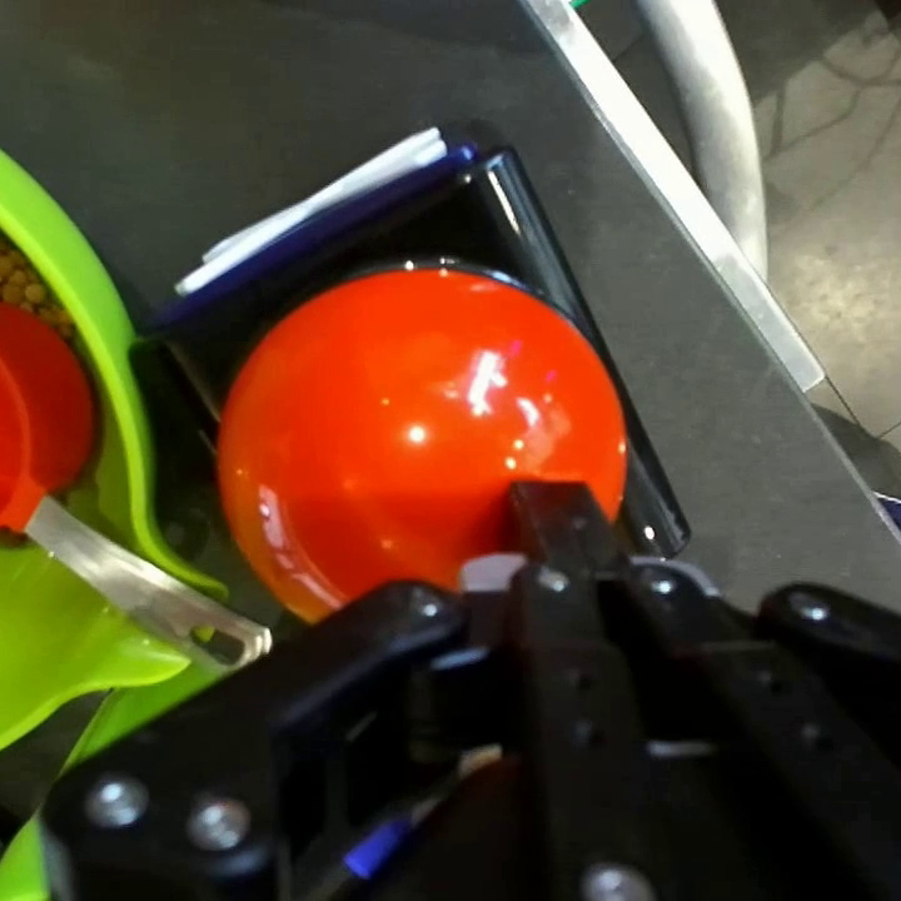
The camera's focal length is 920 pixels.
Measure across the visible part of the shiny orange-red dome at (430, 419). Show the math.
Real size ≈ 8.2 cm
Edges: (225, 507), (592, 351)
Apparent size = √((592 − 225)² + (507 − 351)²) = 399 px
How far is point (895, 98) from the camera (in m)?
1.07
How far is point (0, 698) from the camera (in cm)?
25.7
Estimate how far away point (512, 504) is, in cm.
16.1
